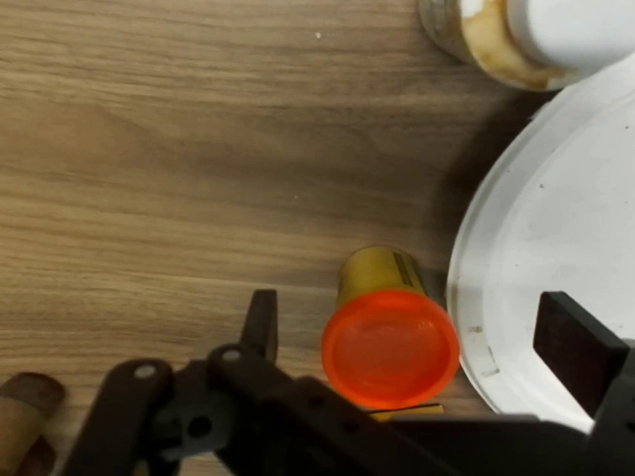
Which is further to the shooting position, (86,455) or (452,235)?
(452,235)

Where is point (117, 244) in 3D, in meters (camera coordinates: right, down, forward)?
(-0.093, 0.003, 0.225)

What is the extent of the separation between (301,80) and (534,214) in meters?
0.11

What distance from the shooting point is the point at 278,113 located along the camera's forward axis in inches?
7.69

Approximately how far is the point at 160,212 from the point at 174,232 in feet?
0.04

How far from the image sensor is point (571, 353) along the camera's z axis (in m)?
0.14

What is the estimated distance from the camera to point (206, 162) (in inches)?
8.10

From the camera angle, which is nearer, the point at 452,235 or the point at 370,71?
the point at 370,71

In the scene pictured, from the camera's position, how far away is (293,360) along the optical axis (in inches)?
9.87

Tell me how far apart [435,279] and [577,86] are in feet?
0.32

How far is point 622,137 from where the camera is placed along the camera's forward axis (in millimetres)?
191

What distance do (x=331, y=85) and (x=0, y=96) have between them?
135 mm

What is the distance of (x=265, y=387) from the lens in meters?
0.10

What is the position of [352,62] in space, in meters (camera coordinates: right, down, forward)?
(0.013, -0.067, 0.186)

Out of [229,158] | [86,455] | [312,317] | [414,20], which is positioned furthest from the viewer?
[312,317]

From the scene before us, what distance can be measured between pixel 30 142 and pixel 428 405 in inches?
9.03

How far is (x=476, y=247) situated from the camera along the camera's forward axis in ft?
0.64

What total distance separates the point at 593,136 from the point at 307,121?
112 millimetres

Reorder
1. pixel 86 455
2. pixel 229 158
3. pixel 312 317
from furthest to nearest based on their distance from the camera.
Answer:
pixel 312 317, pixel 229 158, pixel 86 455

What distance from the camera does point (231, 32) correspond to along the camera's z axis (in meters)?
0.18

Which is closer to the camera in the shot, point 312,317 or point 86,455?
point 86,455

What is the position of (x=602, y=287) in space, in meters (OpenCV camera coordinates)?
(0.131, 0.023, 0.223)

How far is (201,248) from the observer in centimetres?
22.4
